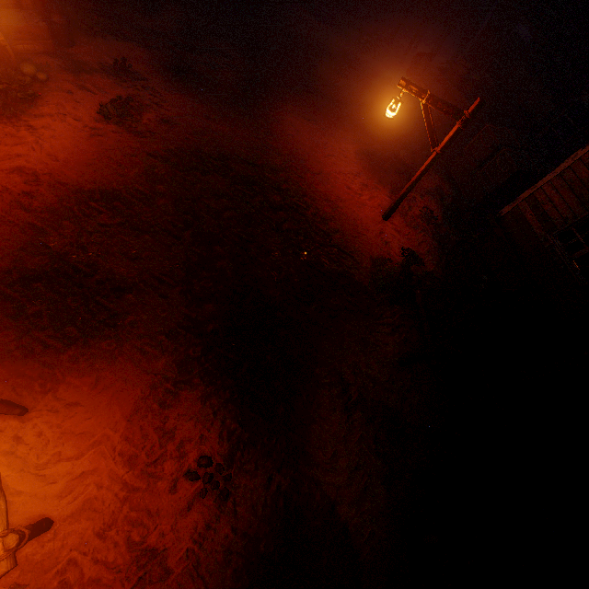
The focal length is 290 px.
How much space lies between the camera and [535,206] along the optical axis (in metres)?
7.44

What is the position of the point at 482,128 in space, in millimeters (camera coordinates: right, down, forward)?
(6081, -5367, 9516)

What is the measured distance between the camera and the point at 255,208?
721 cm

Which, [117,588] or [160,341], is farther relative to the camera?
[160,341]

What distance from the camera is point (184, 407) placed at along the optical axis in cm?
479

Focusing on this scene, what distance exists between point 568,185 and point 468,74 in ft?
21.9

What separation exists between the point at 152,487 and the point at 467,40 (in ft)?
65.9

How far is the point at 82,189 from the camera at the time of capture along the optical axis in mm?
6055

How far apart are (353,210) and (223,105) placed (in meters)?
4.98

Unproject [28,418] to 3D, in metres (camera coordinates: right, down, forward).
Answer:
(-3.75, 1.74, 4.14)

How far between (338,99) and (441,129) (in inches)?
186

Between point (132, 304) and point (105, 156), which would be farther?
point (105, 156)

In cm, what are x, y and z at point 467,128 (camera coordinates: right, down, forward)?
(735, -704, 1248)

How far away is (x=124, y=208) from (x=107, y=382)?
356 centimetres

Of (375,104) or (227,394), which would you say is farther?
(375,104)

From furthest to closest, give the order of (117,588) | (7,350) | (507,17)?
(507,17)
(7,350)
(117,588)

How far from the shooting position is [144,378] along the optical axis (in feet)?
15.8

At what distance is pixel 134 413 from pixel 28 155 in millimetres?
5744

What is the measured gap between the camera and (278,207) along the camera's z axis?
7477mm

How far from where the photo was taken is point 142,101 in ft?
25.4

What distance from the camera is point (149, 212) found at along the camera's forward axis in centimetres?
628

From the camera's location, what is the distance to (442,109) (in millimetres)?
5953

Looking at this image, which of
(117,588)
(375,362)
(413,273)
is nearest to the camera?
(117,588)
